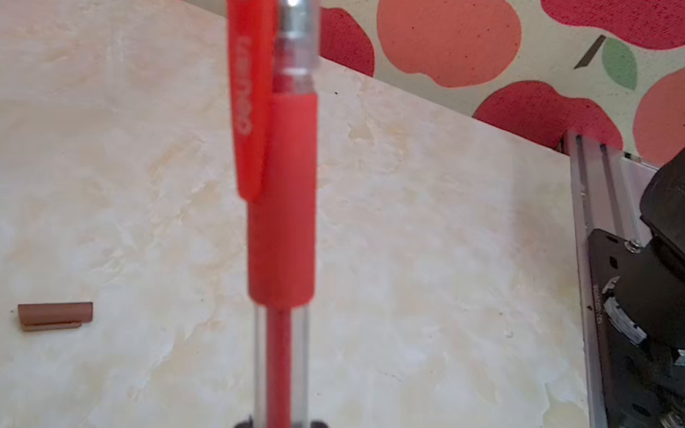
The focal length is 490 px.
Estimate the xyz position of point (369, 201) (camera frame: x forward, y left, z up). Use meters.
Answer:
(0.461, -0.022, 0.013)

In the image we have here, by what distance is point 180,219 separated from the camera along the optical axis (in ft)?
1.235

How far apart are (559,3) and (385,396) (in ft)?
1.656

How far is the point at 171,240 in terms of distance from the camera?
0.360m

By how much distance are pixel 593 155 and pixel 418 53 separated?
249 millimetres

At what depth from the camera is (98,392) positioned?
0.879ft

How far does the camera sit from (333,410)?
304 mm

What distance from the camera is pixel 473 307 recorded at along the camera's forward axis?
1.314 ft

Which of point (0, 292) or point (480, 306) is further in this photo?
point (480, 306)

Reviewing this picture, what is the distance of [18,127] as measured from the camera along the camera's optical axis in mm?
397

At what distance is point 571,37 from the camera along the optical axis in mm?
626

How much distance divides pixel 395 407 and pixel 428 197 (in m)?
0.219

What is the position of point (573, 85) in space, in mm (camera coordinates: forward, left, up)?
(655, -287, 156)

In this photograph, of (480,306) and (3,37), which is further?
(3,37)

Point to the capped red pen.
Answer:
(277, 190)

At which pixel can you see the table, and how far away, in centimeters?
(41,115), 41.6 centimeters

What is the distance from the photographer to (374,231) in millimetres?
431

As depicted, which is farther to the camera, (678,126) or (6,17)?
(678,126)

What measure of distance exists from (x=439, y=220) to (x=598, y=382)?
0.531ft
